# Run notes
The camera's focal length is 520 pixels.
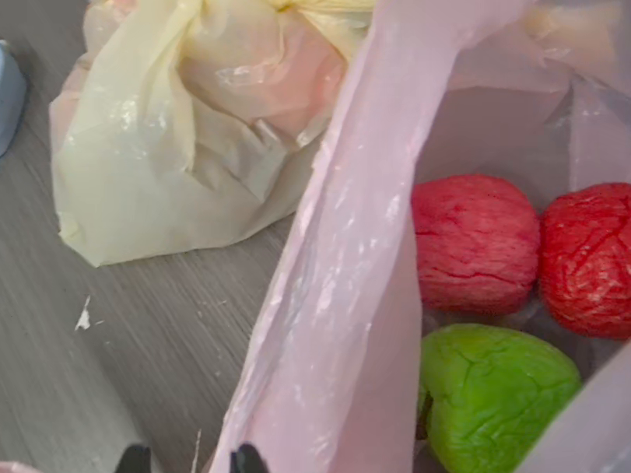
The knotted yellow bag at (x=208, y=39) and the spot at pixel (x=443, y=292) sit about 15.9 cm from each other.
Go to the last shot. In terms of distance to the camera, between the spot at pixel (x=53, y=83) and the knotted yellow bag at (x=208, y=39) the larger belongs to the spot at pixel (x=53, y=83).
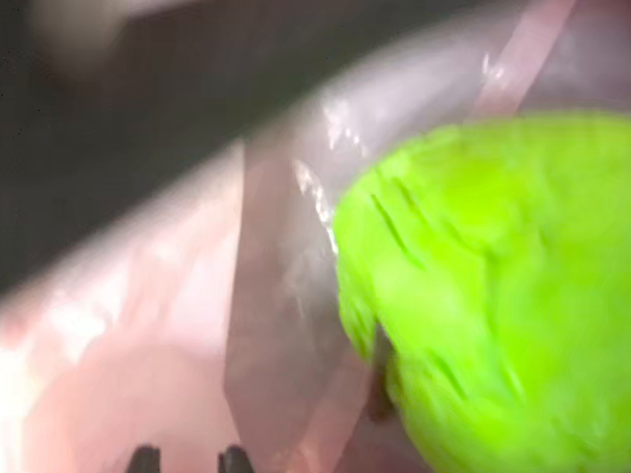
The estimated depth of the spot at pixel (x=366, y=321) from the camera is 11.8 cm.
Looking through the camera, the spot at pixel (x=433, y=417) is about 11.3 cm away.
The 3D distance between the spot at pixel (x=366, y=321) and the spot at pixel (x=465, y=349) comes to 2.2 cm.
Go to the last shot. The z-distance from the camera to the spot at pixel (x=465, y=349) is 10.2 cm.
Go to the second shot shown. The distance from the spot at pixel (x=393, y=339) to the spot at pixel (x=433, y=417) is 1.6 cm.
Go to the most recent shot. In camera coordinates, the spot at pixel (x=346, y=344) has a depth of 14.9 cm.
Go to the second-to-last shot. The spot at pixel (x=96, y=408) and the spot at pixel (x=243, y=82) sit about 19.5 cm from each other.
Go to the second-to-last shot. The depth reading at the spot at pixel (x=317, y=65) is 26.6 cm.
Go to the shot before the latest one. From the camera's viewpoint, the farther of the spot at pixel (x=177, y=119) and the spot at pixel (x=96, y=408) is the spot at pixel (x=96, y=408).
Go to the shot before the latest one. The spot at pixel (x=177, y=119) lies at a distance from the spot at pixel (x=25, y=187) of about 18.6 cm.
